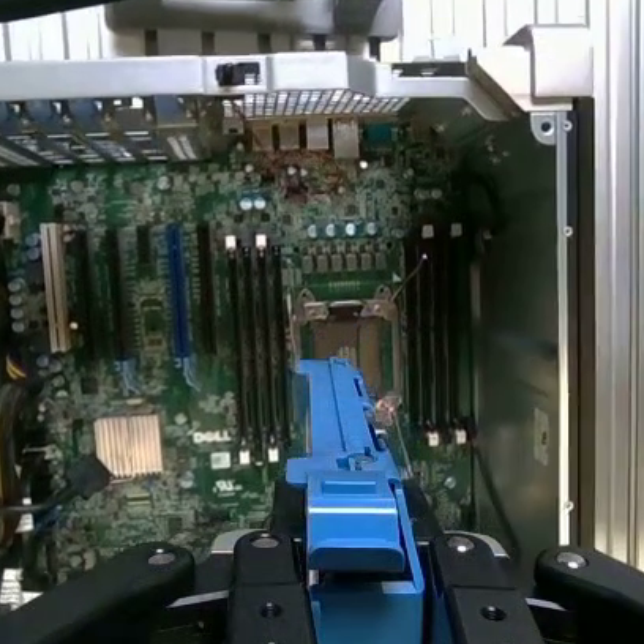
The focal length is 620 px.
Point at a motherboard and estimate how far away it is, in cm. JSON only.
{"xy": [171, 284], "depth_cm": 43.2}
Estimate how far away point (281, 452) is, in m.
0.448
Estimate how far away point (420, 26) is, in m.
0.448
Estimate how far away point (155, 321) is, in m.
0.437
